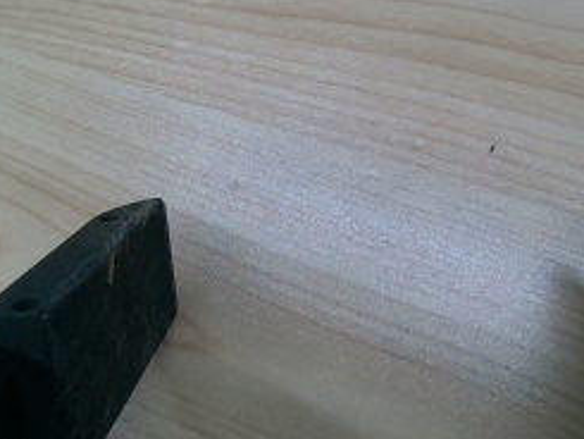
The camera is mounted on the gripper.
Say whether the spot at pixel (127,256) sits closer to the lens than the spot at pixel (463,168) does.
yes
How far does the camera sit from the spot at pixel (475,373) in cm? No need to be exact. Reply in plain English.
From the viewpoint of this photo, the spot at pixel (475,373) is 9 centimetres away.
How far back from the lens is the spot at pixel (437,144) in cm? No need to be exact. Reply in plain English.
The depth of the spot at pixel (437,144) is 11 centimetres.
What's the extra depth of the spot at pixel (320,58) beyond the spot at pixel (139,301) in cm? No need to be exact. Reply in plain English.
Relative to the spot at pixel (139,301), the spot at pixel (320,58) is further back by 5 centimetres.
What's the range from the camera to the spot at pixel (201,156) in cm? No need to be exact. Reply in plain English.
The z-distance from the camera to the spot at pixel (201,156) is 12 centimetres.
